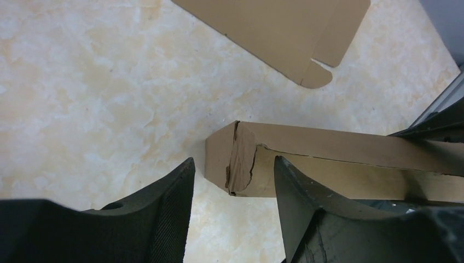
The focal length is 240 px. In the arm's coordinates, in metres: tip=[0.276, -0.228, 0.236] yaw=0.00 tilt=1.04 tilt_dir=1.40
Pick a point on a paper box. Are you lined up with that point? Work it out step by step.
Paper box: at (376, 167)
Going straight down, the gripper lands at: (195, 164)
Error right in the image: about 0.113 m
Error up in the image: about -0.003 m
Image right, in the arm's axes = (cos(yaw), sin(yaw)) = (cos(0.00), sin(0.00)) = (1.000, 0.000)
Image up, in the arm's axes = (-sin(yaw), cos(yaw)) = (0.000, 1.000)
Move = error right * image right + error up * image up = 0.113 * (1.000, 0.000) + (-0.003) * (0.000, 1.000) = (0.113, -0.003) m
New position = tip + move = (0.276, -0.228) + (0.113, -0.003) = (0.389, -0.231) m
Distance to move = sqrt(0.113^2 + (-0.003)^2) = 0.113 m
Lined up (within 0.02 m)? 0.113 >= 0.02, so no
